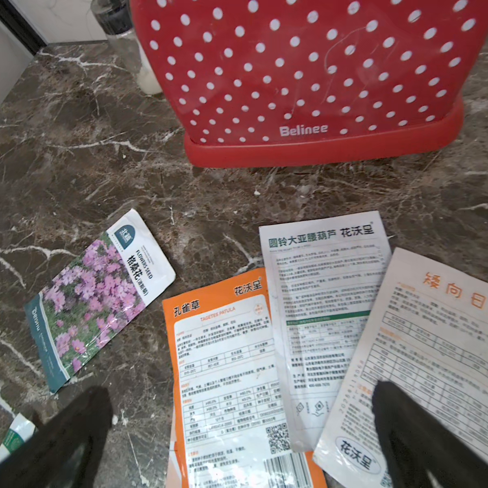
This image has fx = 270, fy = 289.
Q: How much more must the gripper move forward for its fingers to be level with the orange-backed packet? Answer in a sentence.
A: Counting only the direction the gripper points, the orange-backed packet is ahead of the jaw tips by 6 cm.
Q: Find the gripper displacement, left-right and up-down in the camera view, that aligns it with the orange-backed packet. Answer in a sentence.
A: Depth aside, aligning with the orange-backed packet needs a move of 1 cm to the left and 14 cm down.
